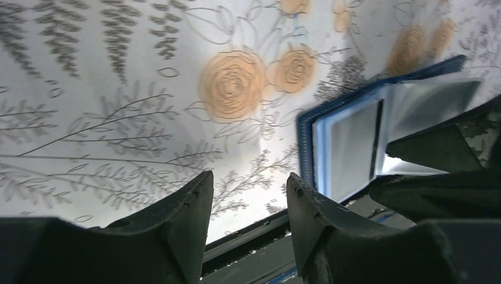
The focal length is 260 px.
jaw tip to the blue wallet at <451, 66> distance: 8.6 in
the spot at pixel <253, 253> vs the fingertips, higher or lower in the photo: lower
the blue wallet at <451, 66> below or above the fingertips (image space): above
